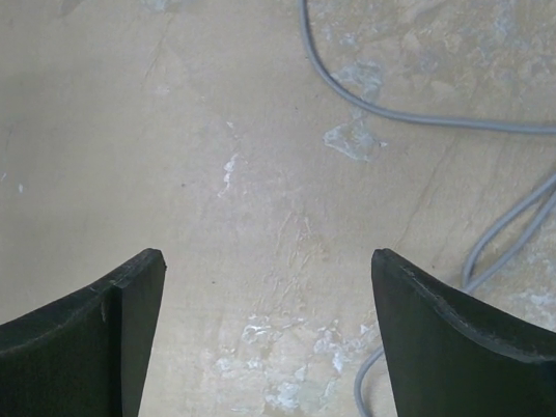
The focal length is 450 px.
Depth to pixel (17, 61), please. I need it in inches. Roughly 14.2in.
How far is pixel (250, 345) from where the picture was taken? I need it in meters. Somewhere near 0.292m.
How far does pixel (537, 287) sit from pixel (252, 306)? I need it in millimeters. The distance is about 164mm.
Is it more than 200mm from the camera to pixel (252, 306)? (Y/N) Y.
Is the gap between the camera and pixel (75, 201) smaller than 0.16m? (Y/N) N.
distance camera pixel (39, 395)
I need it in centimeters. Looks like 7.0cm.
